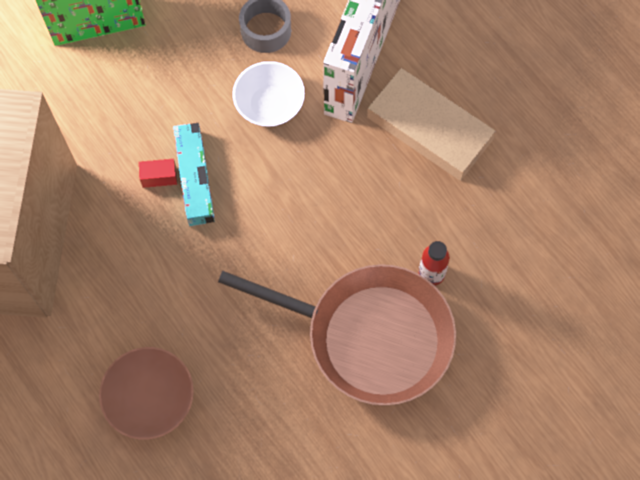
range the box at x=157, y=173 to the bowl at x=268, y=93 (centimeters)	26
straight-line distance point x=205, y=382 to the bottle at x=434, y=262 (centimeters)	43
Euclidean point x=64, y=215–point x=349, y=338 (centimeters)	54
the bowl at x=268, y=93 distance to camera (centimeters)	220
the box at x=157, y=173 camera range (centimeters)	211
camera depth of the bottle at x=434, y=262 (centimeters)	198
